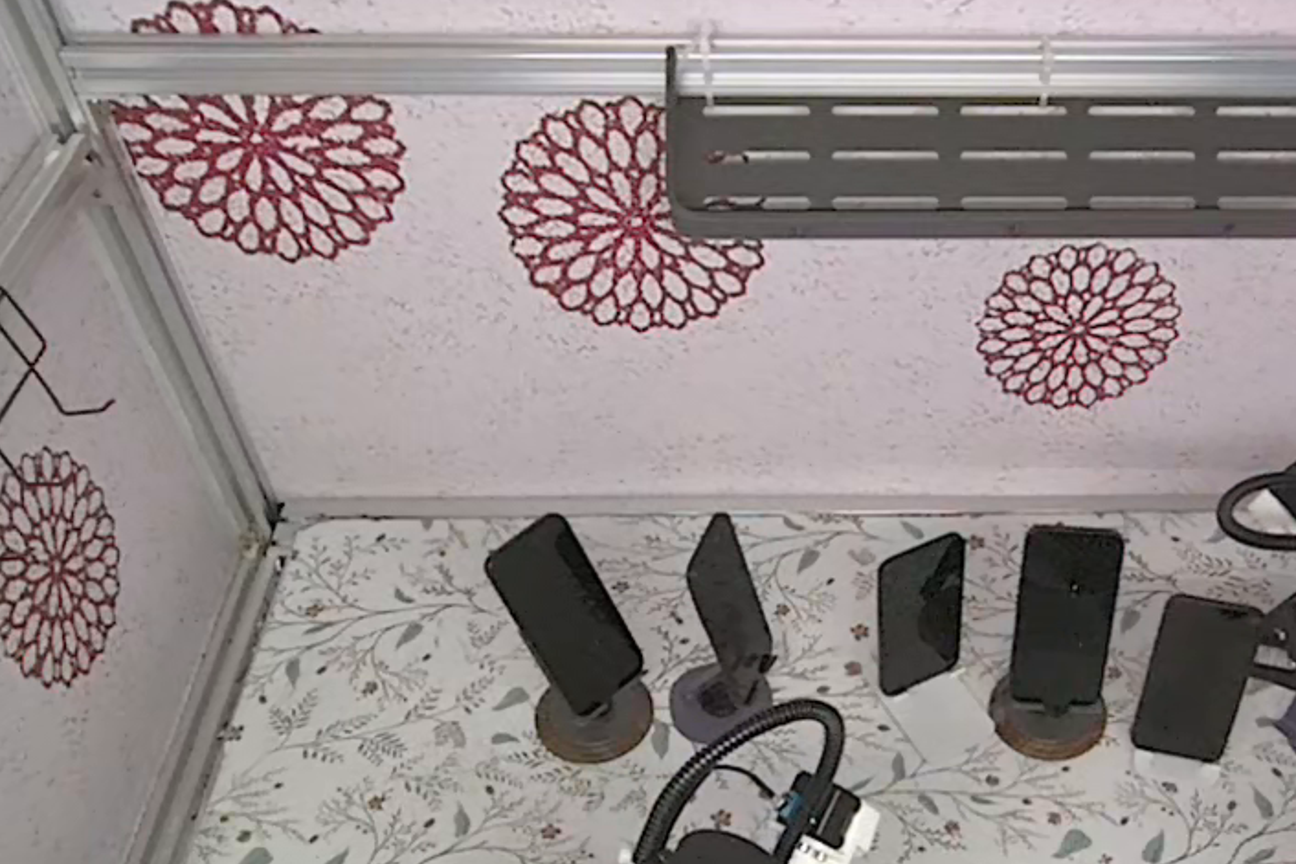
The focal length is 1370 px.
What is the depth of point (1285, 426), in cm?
123.9
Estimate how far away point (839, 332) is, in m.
1.148
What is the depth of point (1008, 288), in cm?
112.2
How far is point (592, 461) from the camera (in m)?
1.241
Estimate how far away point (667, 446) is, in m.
1.237
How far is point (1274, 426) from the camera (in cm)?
123.4
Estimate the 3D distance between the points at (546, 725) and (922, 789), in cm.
30.1
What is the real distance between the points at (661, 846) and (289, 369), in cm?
75.1
